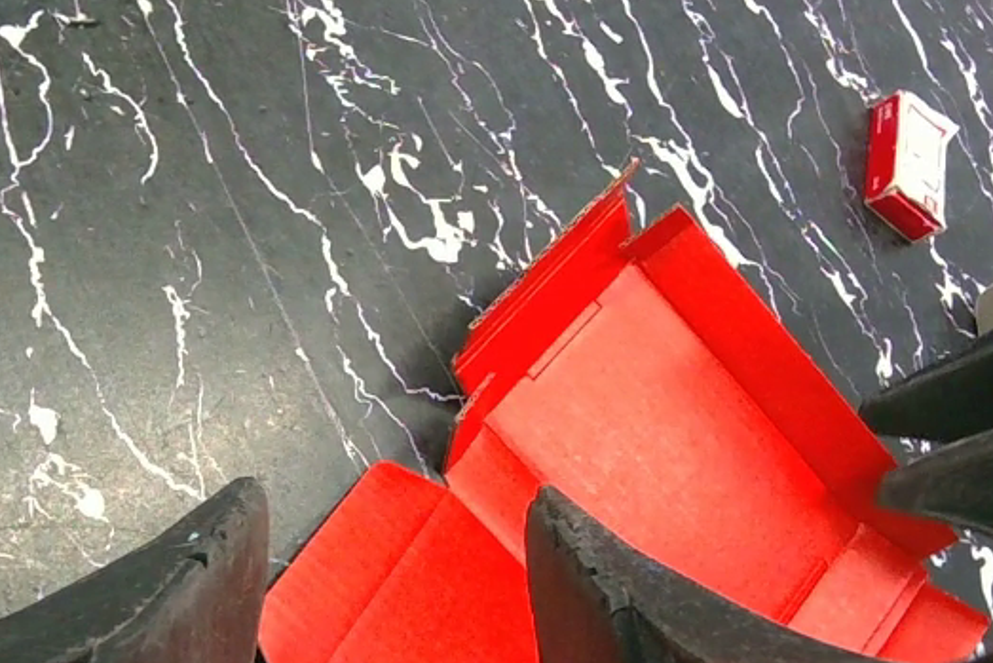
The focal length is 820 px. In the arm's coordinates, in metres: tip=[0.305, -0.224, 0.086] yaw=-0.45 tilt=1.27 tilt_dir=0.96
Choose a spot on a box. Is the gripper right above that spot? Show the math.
Box: at (910, 130)
Going straight down, the gripper lands at: (263, 557)
Offset right in the picture ≈ 0.306 m
Offset up in the picture ≈ 0.230 m
Picture right, in the arm's axes = (cos(yaw), sin(yaw)) = (cos(-0.45), sin(-0.45)) = (0.900, -0.435)
Picture up, in the arm's axes = (-sin(yaw), cos(yaw)) = (0.435, 0.900)
Move = offset right * picture right + offset up * picture up = 0.306 * (0.900, -0.435) + 0.230 * (0.435, 0.900) = (0.375, 0.074) m
New position = tip + move = (0.305, -0.224) + (0.375, 0.074) = (0.680, -0.150) m
Length of the move = sqrt(0.375^2 + 0.074^2) = 0.382 m
Lined up (within 0.02 m)? 0.382 >= 0.02, so no
